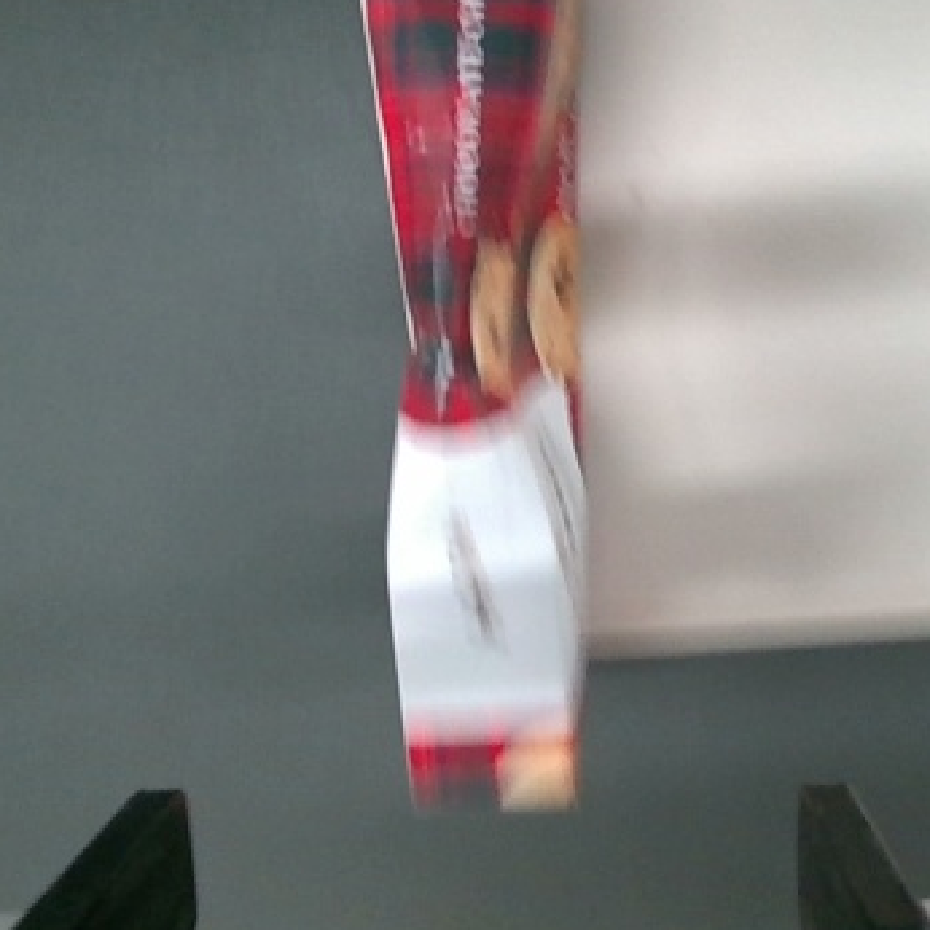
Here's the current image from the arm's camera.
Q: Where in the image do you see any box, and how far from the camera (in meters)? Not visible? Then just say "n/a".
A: (485, 337), 0.211 metres
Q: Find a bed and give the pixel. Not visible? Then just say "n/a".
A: n/a
